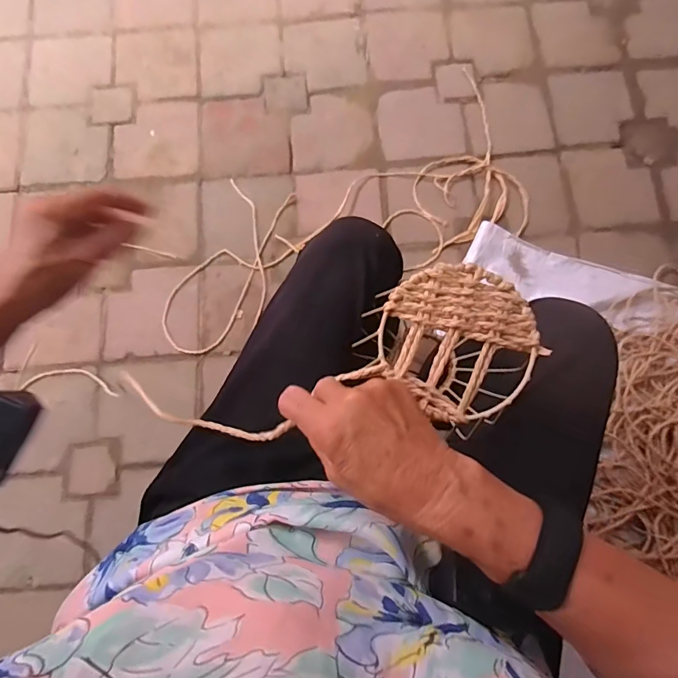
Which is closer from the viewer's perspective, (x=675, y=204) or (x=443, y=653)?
(x=443, y=653)

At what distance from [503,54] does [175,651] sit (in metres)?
1.319

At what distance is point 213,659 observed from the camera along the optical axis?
20.6 centimetres

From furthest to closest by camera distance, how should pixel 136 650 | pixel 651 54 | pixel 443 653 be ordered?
pixel 651 54, pixel 443 653, pixel 136 650

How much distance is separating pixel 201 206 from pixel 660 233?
1027 mm

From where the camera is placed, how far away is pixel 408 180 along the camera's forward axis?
3.335ft

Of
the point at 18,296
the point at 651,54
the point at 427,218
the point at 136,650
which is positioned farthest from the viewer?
the point at 651,54

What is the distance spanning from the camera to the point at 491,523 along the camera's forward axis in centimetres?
26.4

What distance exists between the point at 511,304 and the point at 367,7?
1117 millimetres

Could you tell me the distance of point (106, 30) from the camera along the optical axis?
1116mm

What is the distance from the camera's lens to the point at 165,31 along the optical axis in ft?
3.644

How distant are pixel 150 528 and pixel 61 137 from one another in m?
1.054

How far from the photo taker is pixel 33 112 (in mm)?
1083

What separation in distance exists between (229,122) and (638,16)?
1.049 meters

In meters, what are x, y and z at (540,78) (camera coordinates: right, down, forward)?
(0.486, -0.630, 1.095)

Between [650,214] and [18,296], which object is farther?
[650,214]

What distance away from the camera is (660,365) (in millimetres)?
908

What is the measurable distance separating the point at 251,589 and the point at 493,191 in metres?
0.973

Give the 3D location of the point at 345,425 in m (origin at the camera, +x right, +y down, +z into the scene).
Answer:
(0.004, 0.053, 0.277)

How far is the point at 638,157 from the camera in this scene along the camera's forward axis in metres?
1.047

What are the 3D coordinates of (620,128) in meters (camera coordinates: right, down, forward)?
(0.661, -0.494, 1.063)

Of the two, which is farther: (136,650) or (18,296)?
(18,296)

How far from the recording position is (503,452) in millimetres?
480
